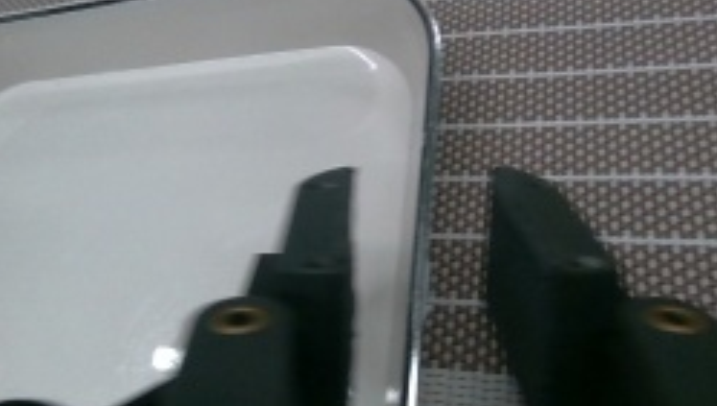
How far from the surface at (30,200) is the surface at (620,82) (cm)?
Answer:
13.7 cm.
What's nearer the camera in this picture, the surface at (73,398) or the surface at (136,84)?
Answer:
The surface at (73,398).
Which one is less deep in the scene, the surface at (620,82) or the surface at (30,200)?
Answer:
The surface at (620,82).
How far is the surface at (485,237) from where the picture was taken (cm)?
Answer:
11.0 cm.
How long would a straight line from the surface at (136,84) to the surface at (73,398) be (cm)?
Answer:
8.4 cm.
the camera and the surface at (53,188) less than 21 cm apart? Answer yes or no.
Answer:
Yes.
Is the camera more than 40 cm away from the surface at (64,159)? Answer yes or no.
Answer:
No.
